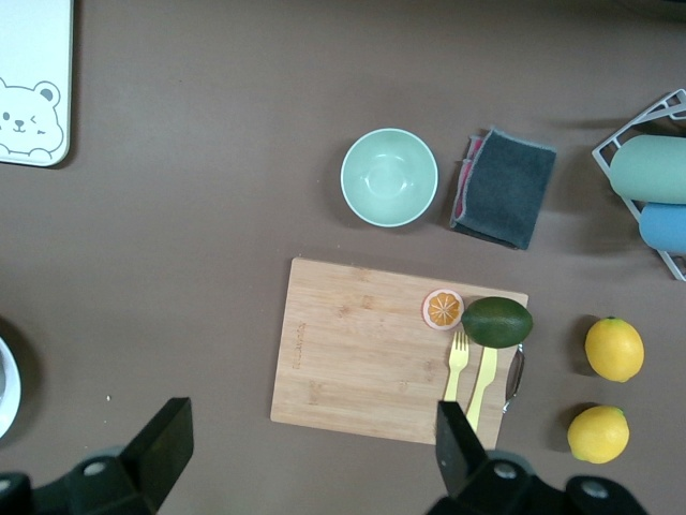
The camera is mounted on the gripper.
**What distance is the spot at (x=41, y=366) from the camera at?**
Around 0.598 meters.

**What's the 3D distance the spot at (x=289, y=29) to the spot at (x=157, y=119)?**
Around 0.215 meters.

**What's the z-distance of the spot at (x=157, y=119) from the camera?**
Around 0.558 meters.

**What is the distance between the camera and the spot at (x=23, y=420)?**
Around 0.608 meters.

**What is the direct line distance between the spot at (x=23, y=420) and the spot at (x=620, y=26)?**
Around 1.002 meters.

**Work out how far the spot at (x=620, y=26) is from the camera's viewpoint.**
Around 0.542 meters.

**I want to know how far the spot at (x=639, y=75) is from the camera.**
Around 0.549 meters.

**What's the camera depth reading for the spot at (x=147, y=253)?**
Around 0.579 meters.

